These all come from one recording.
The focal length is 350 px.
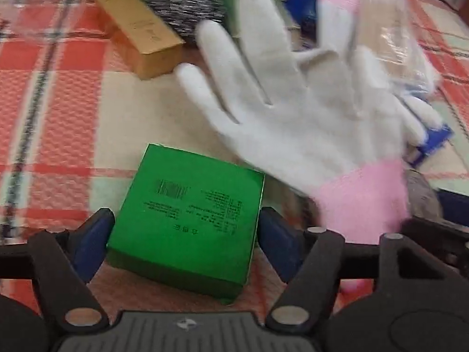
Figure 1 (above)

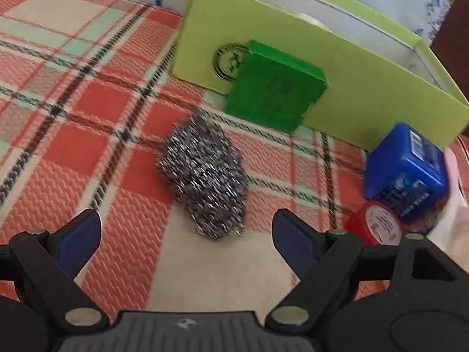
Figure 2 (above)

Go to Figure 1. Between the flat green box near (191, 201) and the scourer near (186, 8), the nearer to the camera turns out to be the flat green box.
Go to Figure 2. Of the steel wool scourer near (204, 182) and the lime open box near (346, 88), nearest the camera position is the steel wool scourer.
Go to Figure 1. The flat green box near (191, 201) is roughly 0.057 m across.
